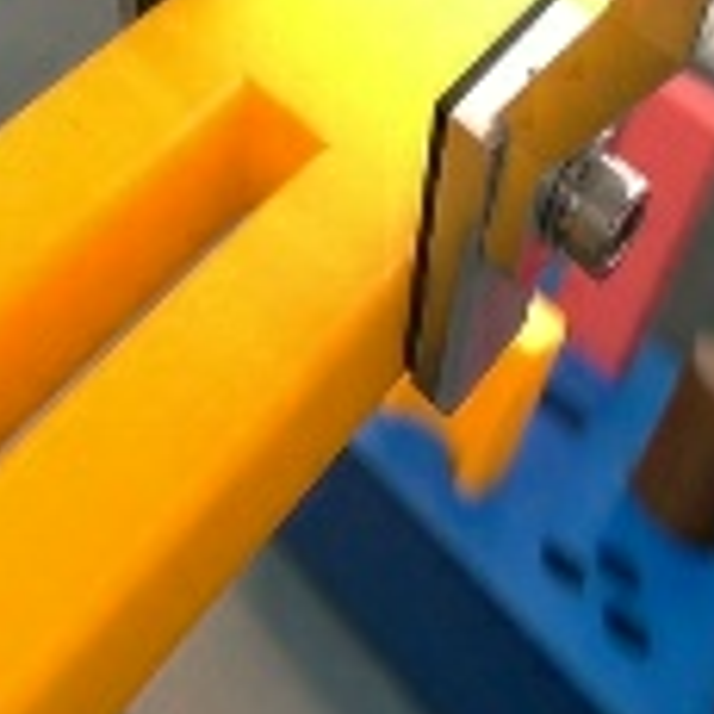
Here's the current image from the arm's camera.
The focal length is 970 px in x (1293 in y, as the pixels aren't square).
Query: I want to know how far point (183, 27) is from point (369, 592). Use meters.
Result: about 0.247m
Query: How far from point (40, 704) is point (189, 239) in meters?
Result: about 0.058m
Query: Can you tell how far point (332, 406) is from the camera in meters?
Result: about 0.117m
Query: How far is point (183, 27) from where the picture was taken in meters?
Result: about 0.134m
Query: What depth would a depth sensor at the camera report for point (189, 239) in meters?
Result: about 0.135m
